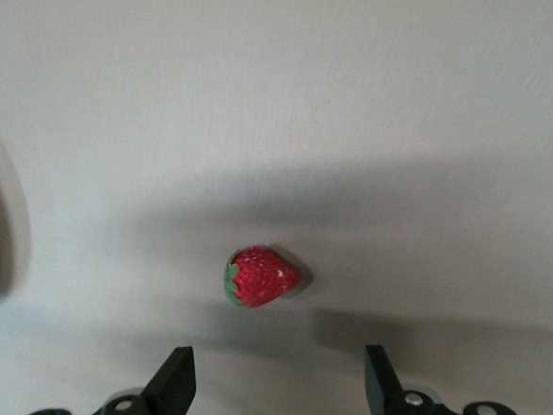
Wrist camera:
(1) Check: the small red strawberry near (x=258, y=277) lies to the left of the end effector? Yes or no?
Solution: Yes
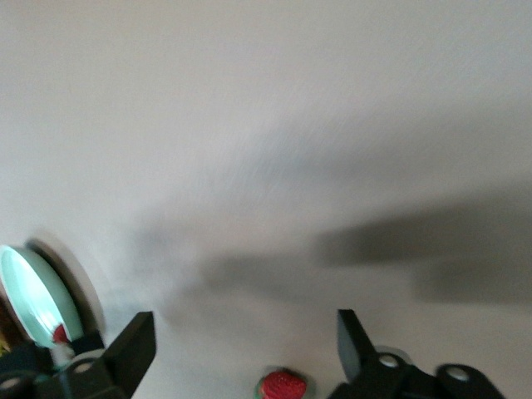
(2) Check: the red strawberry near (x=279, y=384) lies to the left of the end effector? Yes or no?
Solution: No
